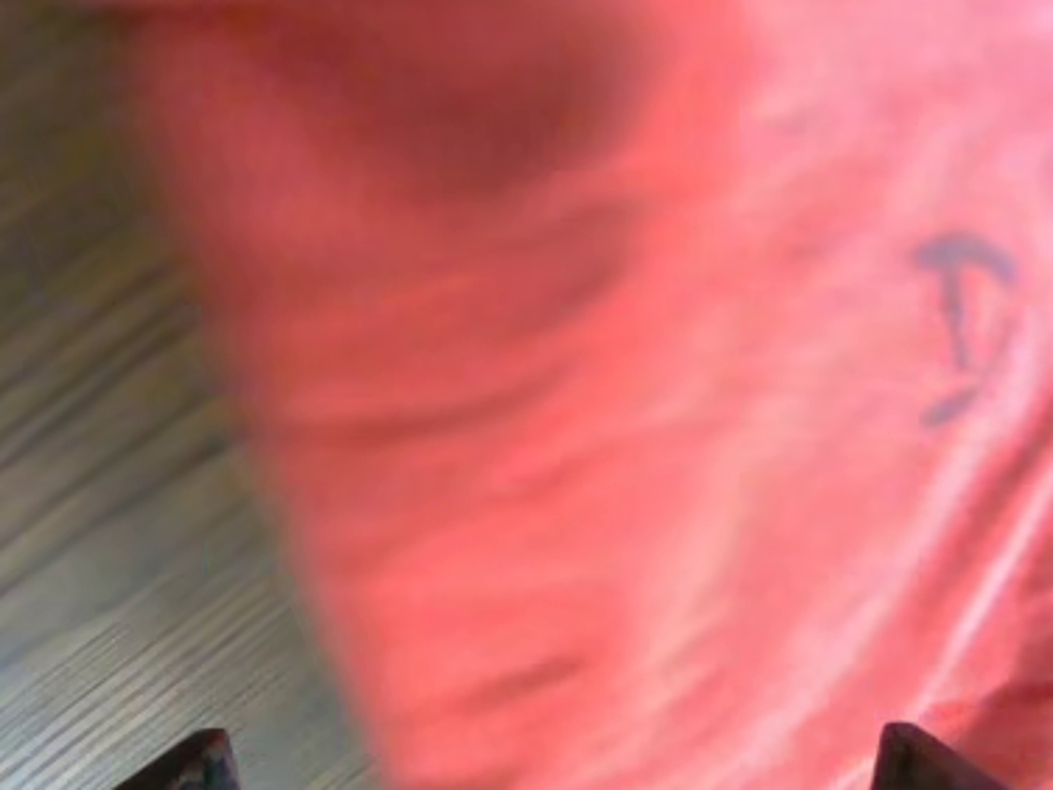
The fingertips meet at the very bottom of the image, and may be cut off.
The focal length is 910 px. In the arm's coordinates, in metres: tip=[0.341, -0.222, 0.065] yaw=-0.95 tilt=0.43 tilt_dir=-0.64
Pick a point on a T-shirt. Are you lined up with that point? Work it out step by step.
T-shirt: pixel (712, 242)
Spot straight below the gripper: (445, 608)
Error right in the image ≈ 0.041 m
Error up in the image ≈ 0.049 m
Image right, in the arm's axes = (cos(yaw), sin(yaw)) = (cos(-0.95), sin(-0.95)) = (0.582, -0.813)
Image up, in the arm's axes = (-sin(yaw), cos(yaw)) = (0.813, 0.582)
Move = error right * image right + error up * image up = 0.041 * (0.582, -0.813) + 0.049 * (0.813, 0.582) = (0.064, -0.005) m
Goal = tip + move = (0.341, -0.222) + (0.064, -0.005) = (0.405, -0.227) m
Distance to move = sqrt(0.064^2 + (-0.005)^2) = 0.064 m
Lined up (within 0.02 m)? 0.064 >= 0.02, so no
